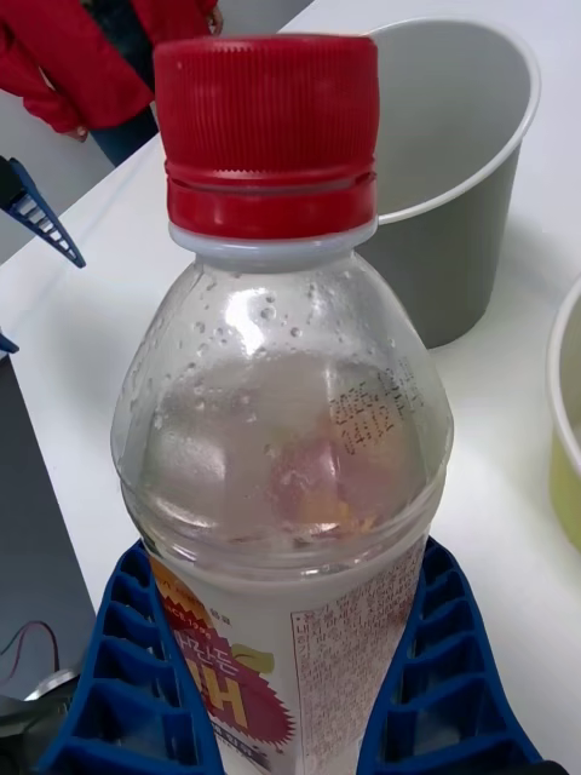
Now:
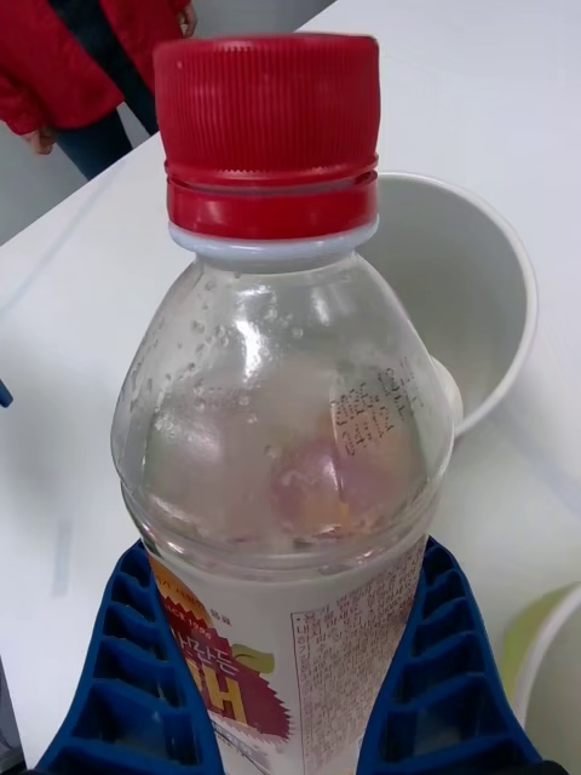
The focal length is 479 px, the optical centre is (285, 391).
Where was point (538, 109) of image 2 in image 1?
[535, 24]
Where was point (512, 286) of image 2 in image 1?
[514, 86]
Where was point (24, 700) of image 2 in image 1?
[95, 577]
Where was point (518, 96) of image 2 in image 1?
[516, 17]
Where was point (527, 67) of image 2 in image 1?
out of view
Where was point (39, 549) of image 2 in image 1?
[101, 450]
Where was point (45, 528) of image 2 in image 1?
[106, 433]
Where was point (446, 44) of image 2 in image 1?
out of view
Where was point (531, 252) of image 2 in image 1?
[540, 139]
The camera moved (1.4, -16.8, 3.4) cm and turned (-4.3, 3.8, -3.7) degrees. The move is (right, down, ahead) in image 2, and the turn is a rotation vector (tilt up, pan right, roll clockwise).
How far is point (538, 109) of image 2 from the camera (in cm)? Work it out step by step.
In image 1: (535, 24)
Lens distortion: too large to triangulate
Depth: about 57.5 cm
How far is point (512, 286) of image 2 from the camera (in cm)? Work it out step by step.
In image 1: (514, 86)
Lens distortion: small
Corrected for the turn = (514, 86) rotated by (4.3, -3.8, 3.7) degrees = (507, 59)
Disparity in y = 59 - 286 = -227 px
Pixels from centre = 59 - 391 = -332 px
Depth = (focal length * move down - pixels from centre * move ahead) / disparity = (479 * (-16.8) - (-332) * 3.4) / (-227) = (-8047.2 - (-1128.8)) / (-227) = -6918.4 / (-227) = 30.5 cm
